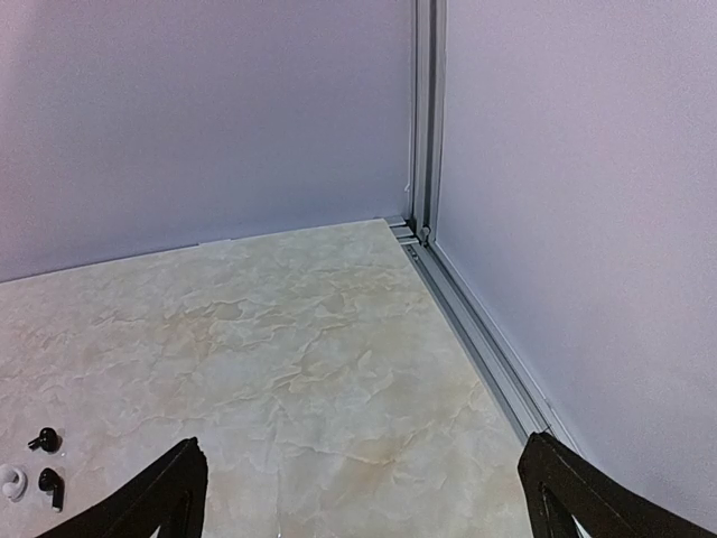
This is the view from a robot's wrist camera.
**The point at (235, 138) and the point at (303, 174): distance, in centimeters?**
9.2 cm.

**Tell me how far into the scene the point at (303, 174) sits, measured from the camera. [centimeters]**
44.6 cm.

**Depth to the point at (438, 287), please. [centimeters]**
38.2 cm.

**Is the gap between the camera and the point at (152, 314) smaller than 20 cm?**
No.

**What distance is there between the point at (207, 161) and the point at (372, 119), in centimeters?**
19.9 cm.

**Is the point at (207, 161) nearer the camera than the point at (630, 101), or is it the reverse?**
The point at (630, 101).

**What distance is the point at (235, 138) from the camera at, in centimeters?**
40.1 cm.

